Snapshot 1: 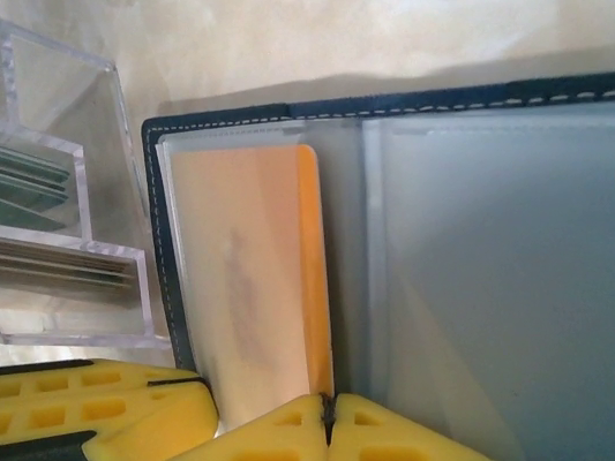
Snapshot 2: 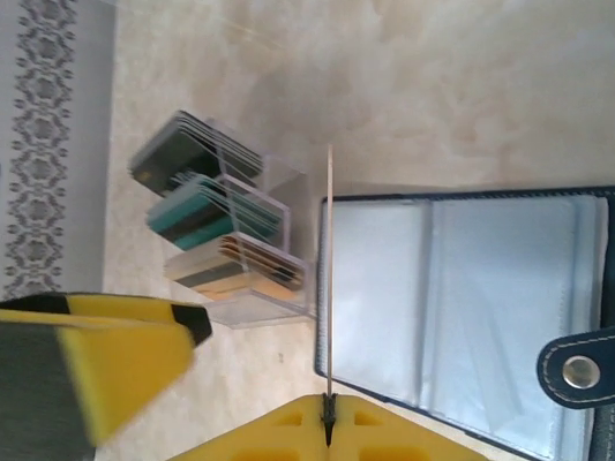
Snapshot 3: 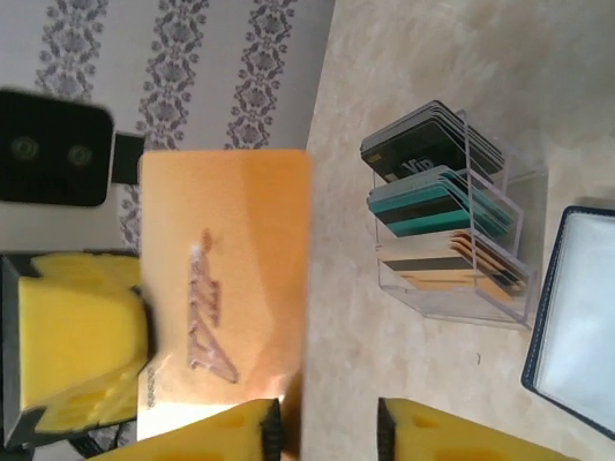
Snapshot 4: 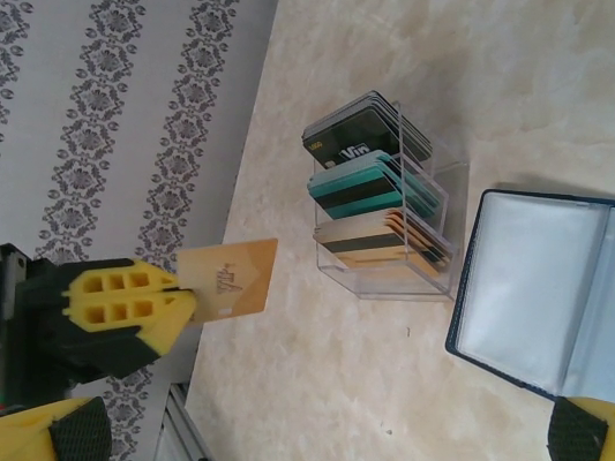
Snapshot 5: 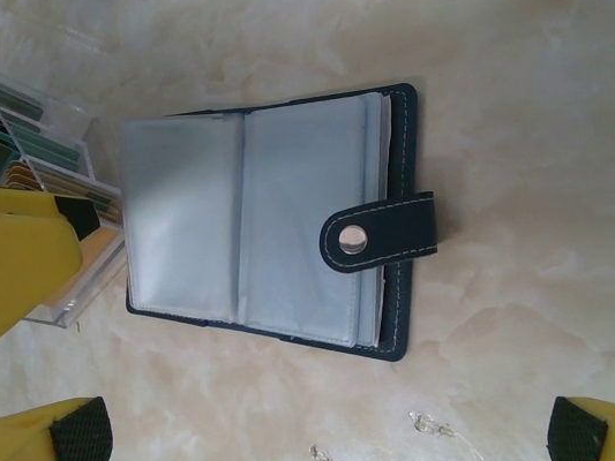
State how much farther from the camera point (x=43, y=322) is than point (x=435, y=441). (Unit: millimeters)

Roughly 160 millimeters.

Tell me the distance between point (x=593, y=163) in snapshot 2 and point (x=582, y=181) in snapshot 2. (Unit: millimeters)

Around 7 millimeters.

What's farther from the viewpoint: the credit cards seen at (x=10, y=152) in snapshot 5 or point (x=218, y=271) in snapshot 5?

The credit cards seen at (x=10, y=152) in snapshot 5 is deeper.

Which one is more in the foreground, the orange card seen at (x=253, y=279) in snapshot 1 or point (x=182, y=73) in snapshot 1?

It's the orange card seen at (x=253, y=279) in snapshot 1.

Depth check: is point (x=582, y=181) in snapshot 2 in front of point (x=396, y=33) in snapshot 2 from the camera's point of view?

yes

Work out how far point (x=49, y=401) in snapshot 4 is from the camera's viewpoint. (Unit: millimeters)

Somewhere near 233 millimeters.

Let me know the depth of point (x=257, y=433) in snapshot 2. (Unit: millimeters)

Close to 73 millimeters.

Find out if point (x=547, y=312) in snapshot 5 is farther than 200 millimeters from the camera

no

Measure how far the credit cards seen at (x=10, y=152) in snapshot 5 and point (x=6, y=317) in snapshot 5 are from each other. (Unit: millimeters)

I'd say 177 millimeters.

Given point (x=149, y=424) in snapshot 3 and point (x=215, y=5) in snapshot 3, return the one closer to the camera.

Point (x=149, y=424) in snapshot 3 sits closer.

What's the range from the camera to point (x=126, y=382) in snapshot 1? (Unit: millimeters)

Point (x=126, y=382) in snapshot 1 sits about 123 millimeters away.

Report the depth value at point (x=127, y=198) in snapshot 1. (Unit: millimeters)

The depth is 153 millimeters.

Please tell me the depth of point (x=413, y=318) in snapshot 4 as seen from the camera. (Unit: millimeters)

Point (x=413, y=318) in snapshot 4 sits about 316 millimeters away.

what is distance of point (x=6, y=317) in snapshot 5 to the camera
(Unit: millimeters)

Estimated at 112 millimeters.

